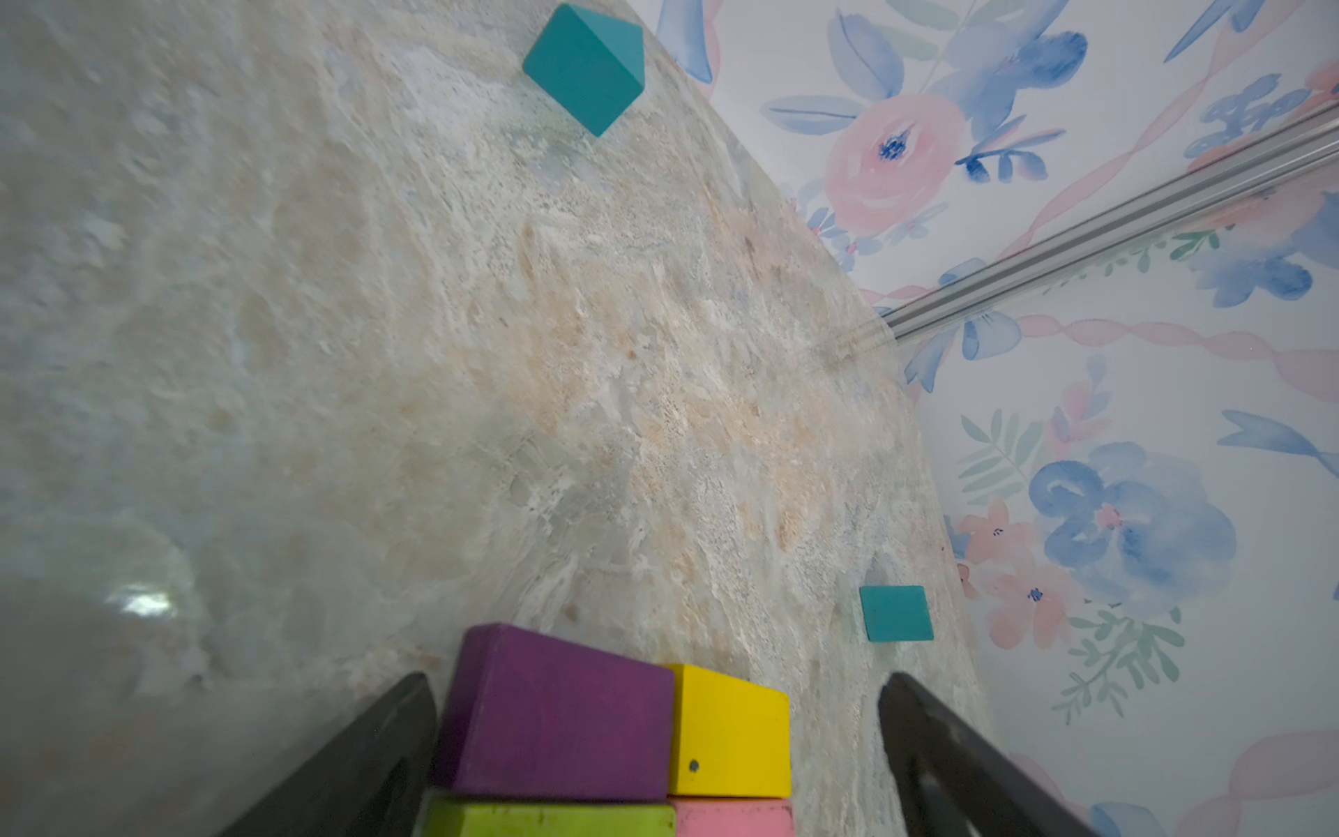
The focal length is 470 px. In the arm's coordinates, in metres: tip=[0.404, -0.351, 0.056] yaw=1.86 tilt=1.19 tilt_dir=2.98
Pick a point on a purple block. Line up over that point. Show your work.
Purple block: pixel (558, 713)
Where the gripper would land: (575, 693)
Gap right in the image ≈ -0.004 m
Gap up in the image ≈ -0.004 m
Image right, in the arm's axes = (cos(yaw), sin(yaw)) = (cos(1.86), sin(1.86)) = (-0.285, 0.958)
Image up, in the arm's axes = (-sin(yaw), cos(yaw)) = (-0.958, -0.285)
Move = gap right × image right + gap up × image up = -0.004 × (-0.285, 0.958) + (-0.004) × (-0.958, -0.285) = (0.005, -0.003) m
Goal = tip + move = (0.404, -0.351) + (0.005, -0.003) = (0.409, -0.354) m
Length of the move = √(0.005² + (-0.003)²) = 0.006 m
Lined up already (within 0.02 m)? 0.006 < 0.02, so yes
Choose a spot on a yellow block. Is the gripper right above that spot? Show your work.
Yellow block: pixel (727, 731)
Where the gripper would land: (575, 693)
Gap right in the image ≈ 0.061 m
Gap up in the image ≈ -0.009 m
Image right, in the arm's axes = (cos(yaw), sin(yaw)) = (cos(1.86), sin(1.86)) = (-0.285, 0.958)
Image up, in the arm's axes = (-sin(yaw), cos(yaw)) = (-0.958, -0.285)
Move = gap right × image right + gap up × image up = 0.061 × (-0.285, 0.958) + (-0.009) × (-0.958, -0.285) = (-0.009, 0.061) m
Goal = tip + move = (0.404, -0.351) + (-0.009, 0.061) = (0.395, -0.290) m
Length of the move = √((-0.009)² + 0.061²) = 0.062 m
Lined up (within 0.02 m)? 0.062 ≥ 0.02, so no
